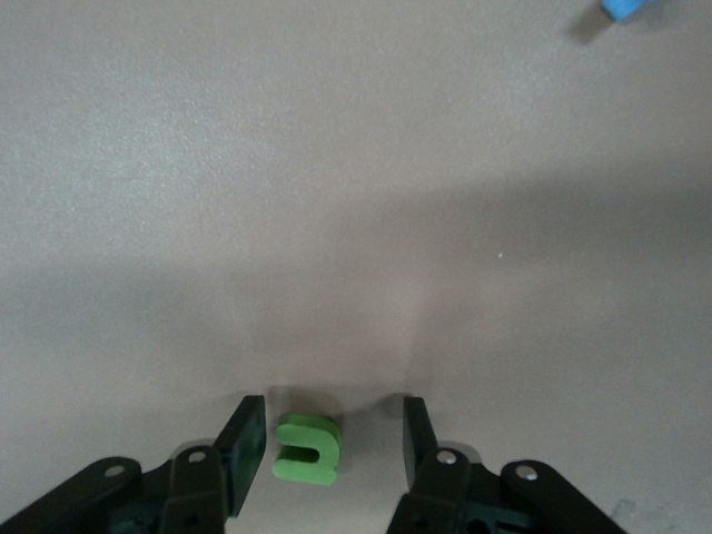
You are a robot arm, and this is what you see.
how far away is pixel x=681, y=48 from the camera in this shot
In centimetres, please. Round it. Depth: 13 centimetres.
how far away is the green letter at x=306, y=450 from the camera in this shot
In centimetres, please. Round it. Depth: 16 centimetres.
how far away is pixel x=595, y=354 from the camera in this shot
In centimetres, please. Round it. Depth: 15 centimetres.
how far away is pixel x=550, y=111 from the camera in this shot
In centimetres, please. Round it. Depth: 14 centimetres.
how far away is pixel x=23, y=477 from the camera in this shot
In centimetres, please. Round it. Depth: 17 centimetres.
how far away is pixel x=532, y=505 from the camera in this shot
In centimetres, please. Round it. Depth: 10 centimetres.
